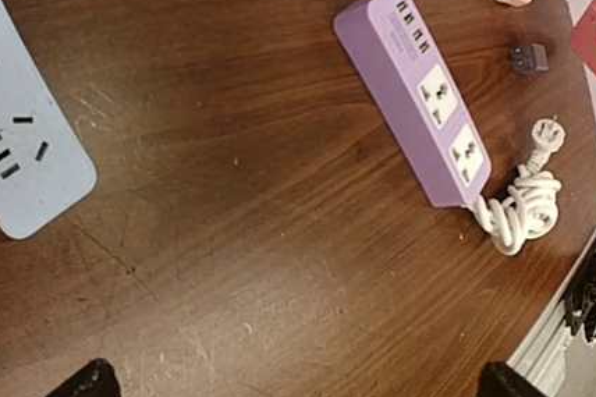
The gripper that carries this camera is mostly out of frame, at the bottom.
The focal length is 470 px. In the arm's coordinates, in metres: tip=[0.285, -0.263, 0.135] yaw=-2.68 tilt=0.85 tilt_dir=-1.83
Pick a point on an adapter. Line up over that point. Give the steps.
Adapter: pixel (4, 127)
Spot straight below the gripper: (126, 303)
Error right in the picture ≈ -0.060 m
Error up in the picture ≈ 0.069 m
Picture right, in the arm's axes = (cos(yaw), sin(yaw)) = (cos(-2.68), sin(-2.68)) = (-0.895, -0.445)
Picture up, in the arm's axes = (-sin(yaw), cos(yaw)) = (0.445, -0.895)
Move = error right * picture right + error up * picture up = -0.060 * (-0.895, -0.445) + 0.069 * (0.445, -0.895) = (0.084, -0.035) m
New position = tip + move = (0.285, -0.263) + (0.084, -0.035) = (0.369, -0.298) m
Distance to move = sqrt(0.084^2 + (-0.035)^2) = 0.091 m
Already lined up (within 0.02 m)? 0.091 >= 0.02, so no
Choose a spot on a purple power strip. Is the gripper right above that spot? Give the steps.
Purple power strip: pixel (382, 31)
Spot straight below the gripper: (126, 303)
Error right in the picture ≈ 0.133 m
Error up in the picture ≈ 0.154 m
Picture right, in the arm's axes = (cos(yaw), sin(yaw)) = (cos(-2.68), sin(-2.68)) = (-0.895, -0.445)
Picture up, in the arm's axes = (-sin(yaw), cos(yaw)) = (0.445, -0.895)
Move = error right * picture right + error up * picture up = 0.133 * (-0.895, -0.445) + 0.154 * (0.445, -0.895) = (-0.051, -0.197) m
New position = tip + move = (0.285, -0.263) + (-0.051, -0.197) = (0.234, -0.460) m
Distance to move = sqrt((-0.051)^2 + (-0.197)^2) = 0.203 m
Lined up (within 0.02 m)? 0.203 >= 0.02, so no
